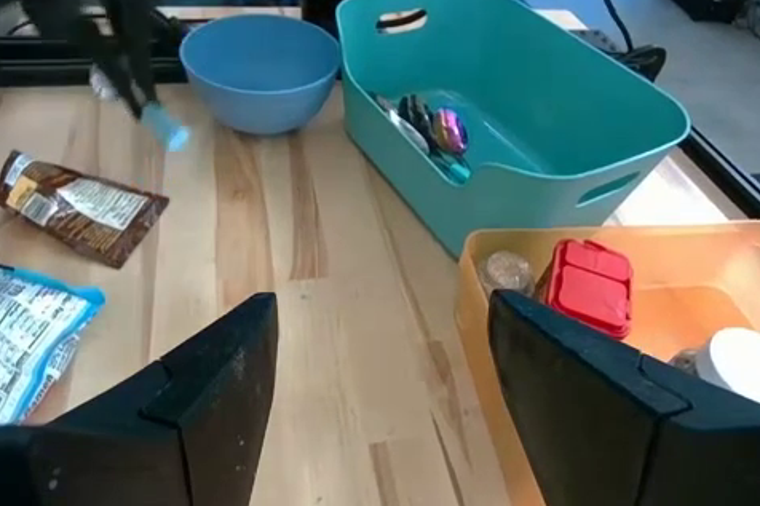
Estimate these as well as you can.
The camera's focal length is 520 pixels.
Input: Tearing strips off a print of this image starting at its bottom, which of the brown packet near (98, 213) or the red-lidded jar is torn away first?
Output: the red-lidded jar
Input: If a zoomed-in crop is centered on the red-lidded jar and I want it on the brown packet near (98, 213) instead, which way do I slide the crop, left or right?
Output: left
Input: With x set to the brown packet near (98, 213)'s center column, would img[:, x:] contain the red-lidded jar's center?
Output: yes
